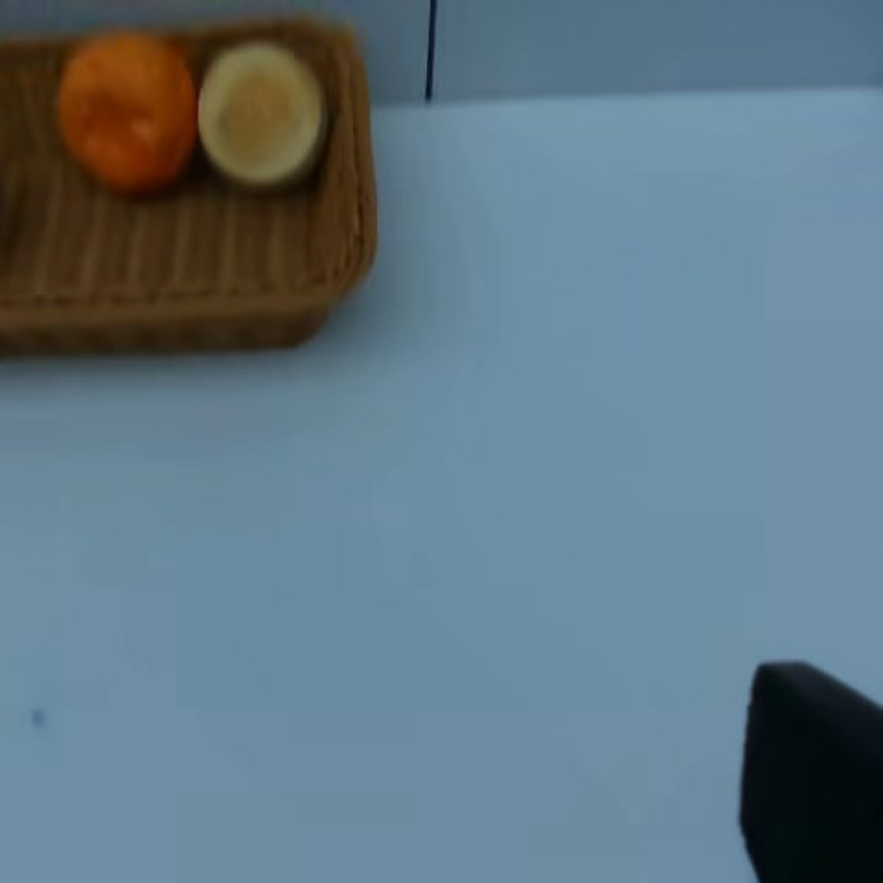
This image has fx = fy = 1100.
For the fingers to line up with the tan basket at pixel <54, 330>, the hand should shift 11.6cm left.
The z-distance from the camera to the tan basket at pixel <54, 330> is 52.5cm.
